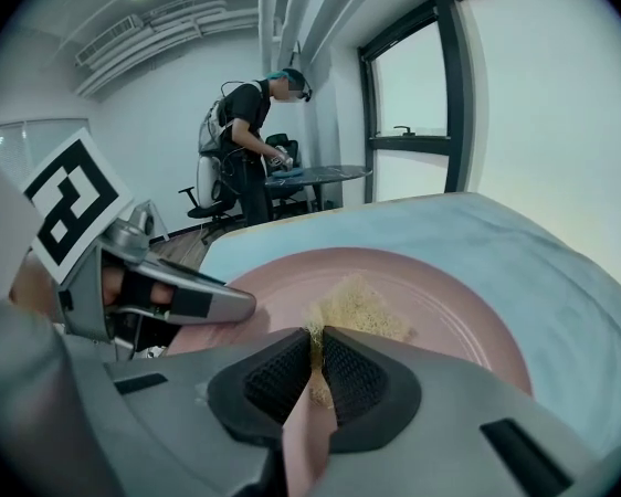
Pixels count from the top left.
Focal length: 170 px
Of the point at <243, 266> and the point at <234, 245>, the one nearer the lens is the point at <243, 266>.
From the viewpoint of this photo, the point at <286, 267> is 18 cm away.
The image puts the point at <293, 171> at a depth of 113 cm.
Weighing the point at <314, 93> against the point at <381, 256> for camera distance, the nearer is the point at <381, 256>.
